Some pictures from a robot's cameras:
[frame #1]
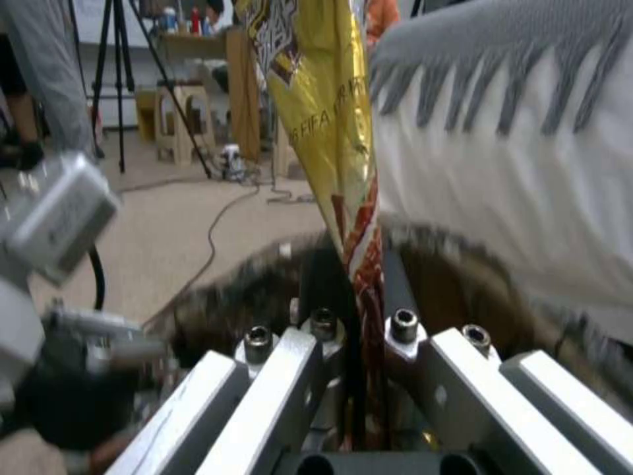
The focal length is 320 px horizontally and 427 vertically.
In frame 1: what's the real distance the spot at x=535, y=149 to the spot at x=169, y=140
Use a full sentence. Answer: Measured point to point, the spot at x=535, y=149 and the spot at x=169, y=140 are 246 centimeters apart.
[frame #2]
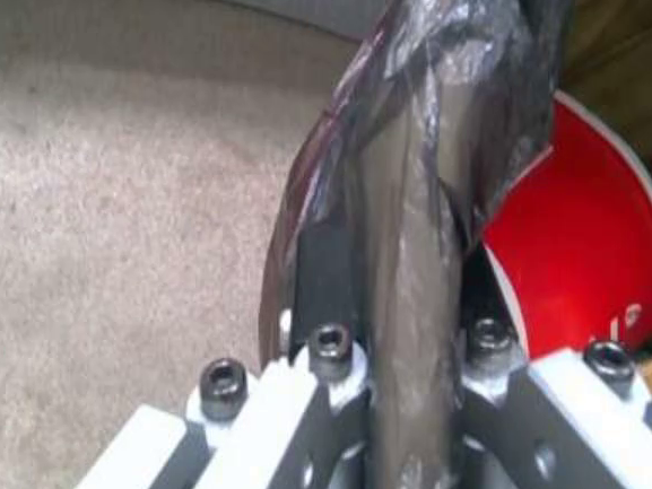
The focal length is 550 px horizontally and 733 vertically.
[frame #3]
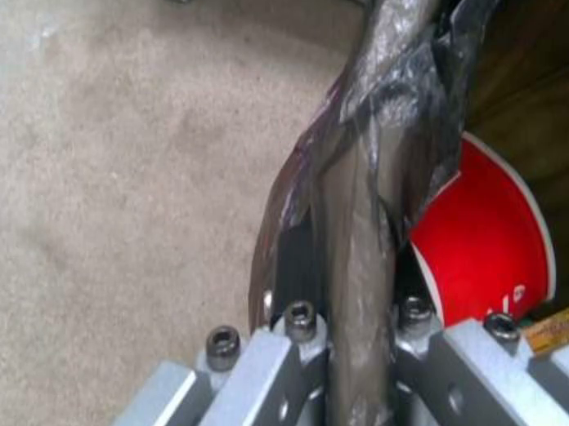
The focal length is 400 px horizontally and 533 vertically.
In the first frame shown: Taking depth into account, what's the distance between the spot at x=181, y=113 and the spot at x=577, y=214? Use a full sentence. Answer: The direct distance between the spot at x=181, y=113 and the spot at x=577, y=214 works out to 231 centimeters.
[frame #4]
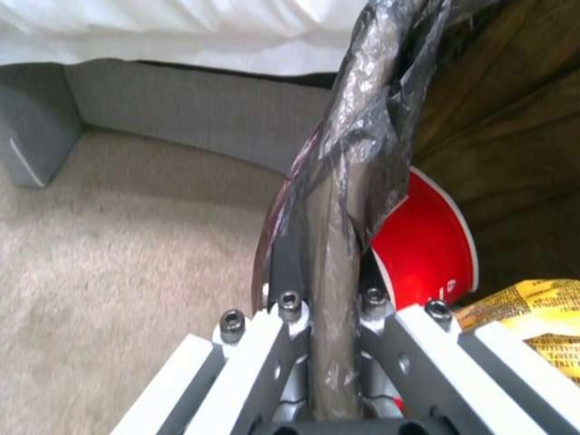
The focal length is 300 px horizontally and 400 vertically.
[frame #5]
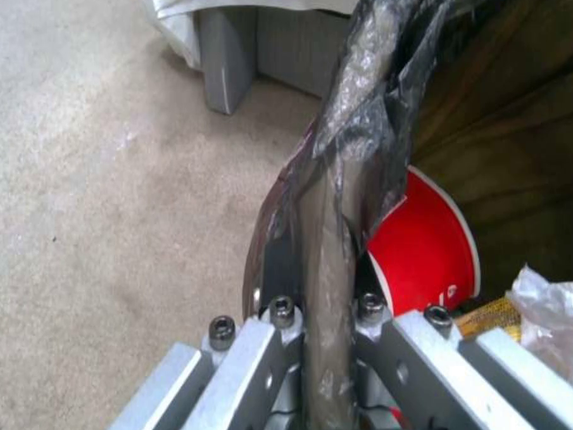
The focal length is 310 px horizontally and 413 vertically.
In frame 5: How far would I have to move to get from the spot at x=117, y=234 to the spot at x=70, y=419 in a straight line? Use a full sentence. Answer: The direct distance between the spot at x=117, y=234 and the spot at x=70, y=419 works out to 21 centimeters.
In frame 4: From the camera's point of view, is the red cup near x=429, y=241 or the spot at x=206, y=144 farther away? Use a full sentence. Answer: Between the spot at x=206, y=144 and the red cup near x=429, y=241, the object deeper in the scene is the spot at x=206, y=144.
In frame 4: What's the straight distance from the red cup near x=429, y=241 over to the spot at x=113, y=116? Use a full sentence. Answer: The distance from the red cup near x=429, y=241 to the spot at x=113, y=116 is 62 centimeters.
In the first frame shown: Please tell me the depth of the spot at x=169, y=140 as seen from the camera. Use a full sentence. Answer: The distance from the camera to the spot at x=169, y=140 is 238 centimeters.
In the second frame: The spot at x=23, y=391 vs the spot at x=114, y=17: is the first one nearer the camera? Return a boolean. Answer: true
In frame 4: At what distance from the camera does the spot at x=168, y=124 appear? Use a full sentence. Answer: Measured from the camera, the spot at x=168, y=124 is 59 centimeters away.
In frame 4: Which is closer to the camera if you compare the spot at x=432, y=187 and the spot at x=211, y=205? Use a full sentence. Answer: Between the spot at x=432, y=187 and the spot at x=211, y=205, the one more in the foreground is the spot at x=432, y=187.
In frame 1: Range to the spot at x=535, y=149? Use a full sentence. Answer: The camera depth at the spot at x=535, y=149 is 42 centimeters.
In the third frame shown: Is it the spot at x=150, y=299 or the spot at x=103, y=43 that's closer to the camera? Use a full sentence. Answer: Weighing the spot at x=150, y=299 against the spot at x=103, y=43 for camera distance, the nearer is the spot at x=150, y=299.
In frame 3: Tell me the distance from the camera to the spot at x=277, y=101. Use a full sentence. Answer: The spot at x=277, y=101 appears at a camera distance of 56 centimeters.
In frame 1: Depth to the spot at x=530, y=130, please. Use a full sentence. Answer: The spot at x=530, y=130 sits 42 centimeters from the camera.
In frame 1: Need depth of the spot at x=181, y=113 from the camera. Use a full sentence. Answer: The camera is separated from the spot at x=181, y=113 by 220 centimeters.
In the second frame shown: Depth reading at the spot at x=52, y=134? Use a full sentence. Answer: The camera sees the spot at x=52, y=134 at a depth of 54 centimeters.
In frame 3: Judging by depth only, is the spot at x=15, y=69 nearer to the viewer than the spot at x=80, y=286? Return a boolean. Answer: false
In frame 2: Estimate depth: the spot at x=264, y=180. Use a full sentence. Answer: The spot at x=264, y=180 is at a depth of 54 centimeters.
